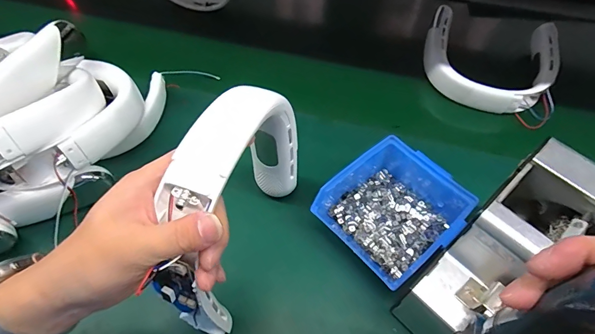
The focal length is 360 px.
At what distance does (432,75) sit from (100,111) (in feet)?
1.523

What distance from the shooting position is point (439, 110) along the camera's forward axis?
563 millimetres

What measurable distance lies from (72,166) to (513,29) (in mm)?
878

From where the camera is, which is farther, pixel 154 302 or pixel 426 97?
pixel 426 97

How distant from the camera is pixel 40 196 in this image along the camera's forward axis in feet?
1.302

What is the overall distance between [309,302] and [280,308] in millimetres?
32

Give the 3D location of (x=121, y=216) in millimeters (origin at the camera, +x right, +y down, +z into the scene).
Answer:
(-106, 30, 219)

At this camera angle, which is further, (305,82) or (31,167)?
(305,82)

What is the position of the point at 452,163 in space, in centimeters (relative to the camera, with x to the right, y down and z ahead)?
(21.7, -0.4, 51.0)

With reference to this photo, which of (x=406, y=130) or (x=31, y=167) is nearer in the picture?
(x=31, y=167)

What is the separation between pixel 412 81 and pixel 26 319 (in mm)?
561

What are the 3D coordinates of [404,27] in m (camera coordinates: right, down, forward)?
(0.609, -0.791, 2.073)

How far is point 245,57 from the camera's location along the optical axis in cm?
60.5

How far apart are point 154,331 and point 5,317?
0.172 meters

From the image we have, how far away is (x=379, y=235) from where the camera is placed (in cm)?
41.4

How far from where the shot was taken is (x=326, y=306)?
1.277 feet

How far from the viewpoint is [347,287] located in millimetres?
394

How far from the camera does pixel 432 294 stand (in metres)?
0.312

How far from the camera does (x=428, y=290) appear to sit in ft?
1.030

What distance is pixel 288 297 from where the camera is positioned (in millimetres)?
397

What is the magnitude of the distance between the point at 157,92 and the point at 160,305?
11.00 inches

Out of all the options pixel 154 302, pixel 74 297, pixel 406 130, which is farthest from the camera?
pixel 406 130

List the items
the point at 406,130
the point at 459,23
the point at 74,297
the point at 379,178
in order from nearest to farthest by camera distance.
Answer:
the point at 74,297 → the point at 379,178 → the point at 406,130 → the point at 459,23
